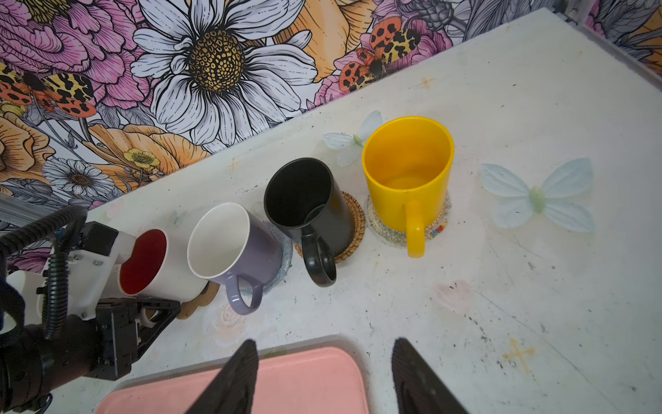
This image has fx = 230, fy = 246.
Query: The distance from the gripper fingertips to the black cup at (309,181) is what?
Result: 21.2 cm.
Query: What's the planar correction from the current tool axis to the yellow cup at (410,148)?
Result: 9.8 cm right / 3.7 cm up.
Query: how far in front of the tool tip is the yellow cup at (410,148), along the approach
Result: 19.8 cm.
